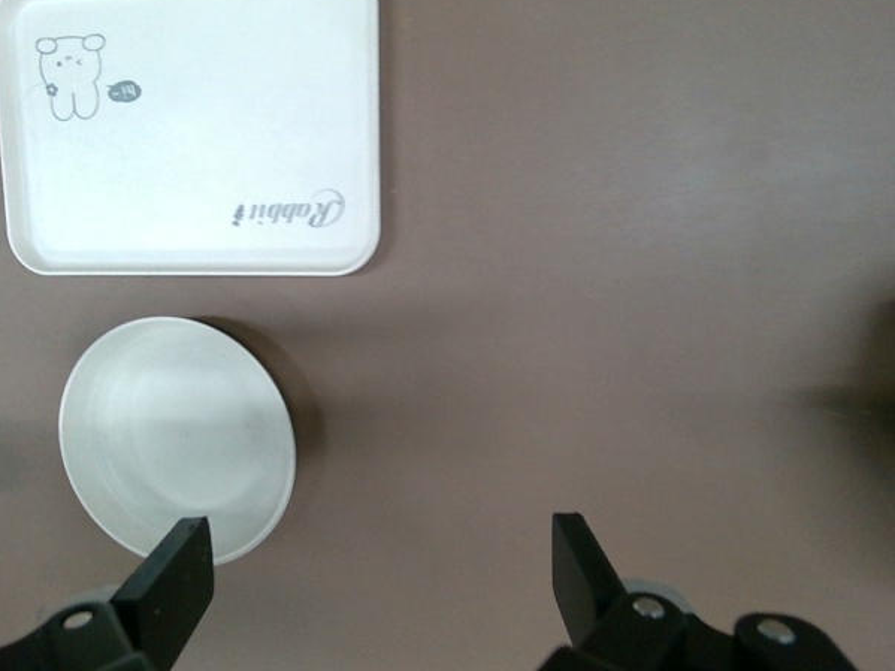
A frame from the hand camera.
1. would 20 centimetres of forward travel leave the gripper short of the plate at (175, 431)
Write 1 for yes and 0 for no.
1
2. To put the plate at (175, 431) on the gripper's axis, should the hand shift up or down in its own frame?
down
